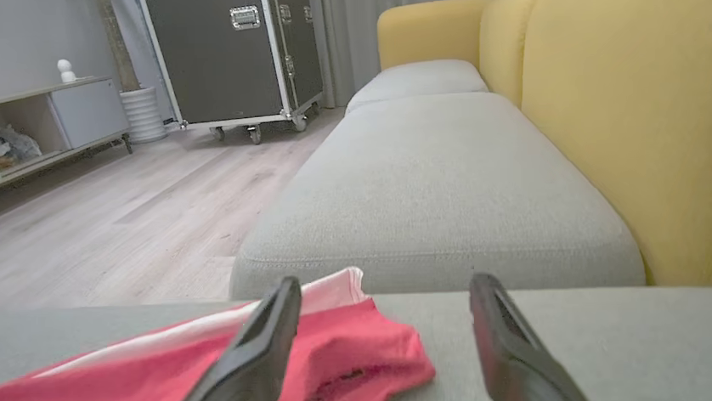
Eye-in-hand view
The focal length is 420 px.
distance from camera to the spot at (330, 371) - 25.9 centimeters
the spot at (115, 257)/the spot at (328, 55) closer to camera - the spot at (115, 257)
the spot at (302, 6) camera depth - 302.7 centimeters
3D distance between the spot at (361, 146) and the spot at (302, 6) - 245.8 centimeters
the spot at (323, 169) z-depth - 81.0 centimeters
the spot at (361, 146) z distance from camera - 90.4 centimeters
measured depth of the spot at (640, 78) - 56.6 centimeters
